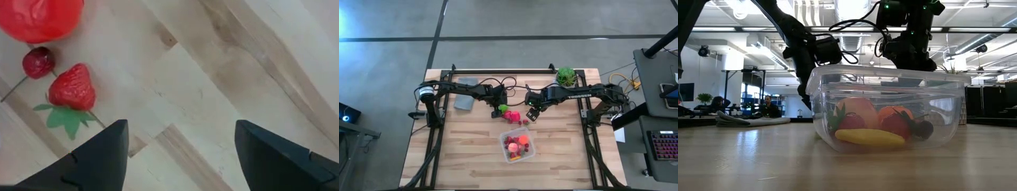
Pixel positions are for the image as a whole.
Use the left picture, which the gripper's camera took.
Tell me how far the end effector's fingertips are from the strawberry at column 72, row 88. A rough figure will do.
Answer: 10 cm
